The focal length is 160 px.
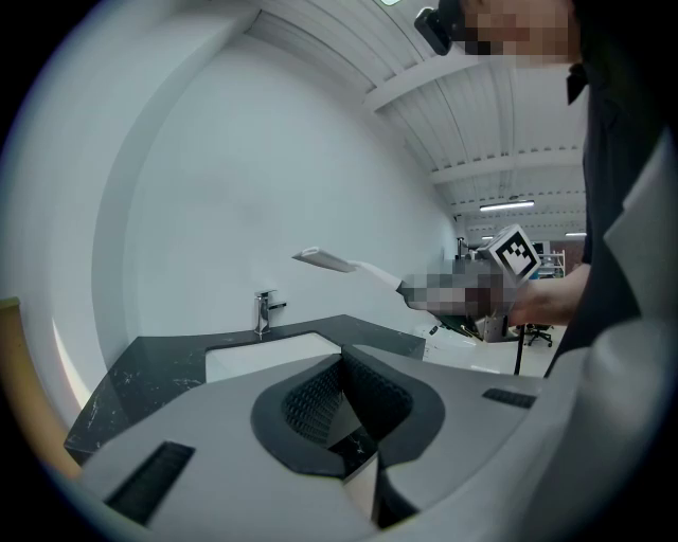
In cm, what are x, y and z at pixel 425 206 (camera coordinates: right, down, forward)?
(102.1, -77.4, 171.4)

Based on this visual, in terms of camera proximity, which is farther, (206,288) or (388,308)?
(388,308)

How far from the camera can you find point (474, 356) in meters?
1.053

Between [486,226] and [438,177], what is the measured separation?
2.037 meters

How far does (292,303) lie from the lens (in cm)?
71.3

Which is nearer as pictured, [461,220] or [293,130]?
[293,130]

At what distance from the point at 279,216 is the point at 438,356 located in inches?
64.76

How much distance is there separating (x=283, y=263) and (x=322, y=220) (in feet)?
0.994

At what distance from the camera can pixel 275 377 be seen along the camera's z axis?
0.071 metres

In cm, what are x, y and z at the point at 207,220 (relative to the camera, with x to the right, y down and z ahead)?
(-48.6, -18.5, 47.1)

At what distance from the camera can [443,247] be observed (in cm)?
217.7

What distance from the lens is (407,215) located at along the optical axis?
4.593 ft

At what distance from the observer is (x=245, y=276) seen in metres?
0.576

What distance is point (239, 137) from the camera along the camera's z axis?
19.82 inches

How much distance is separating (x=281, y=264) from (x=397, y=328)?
1128 millimetres

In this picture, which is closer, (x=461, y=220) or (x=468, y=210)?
(x=468, y=210)

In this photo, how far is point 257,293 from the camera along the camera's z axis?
569 mm

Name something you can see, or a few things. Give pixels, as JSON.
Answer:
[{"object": "blade", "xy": [323, 258]}]
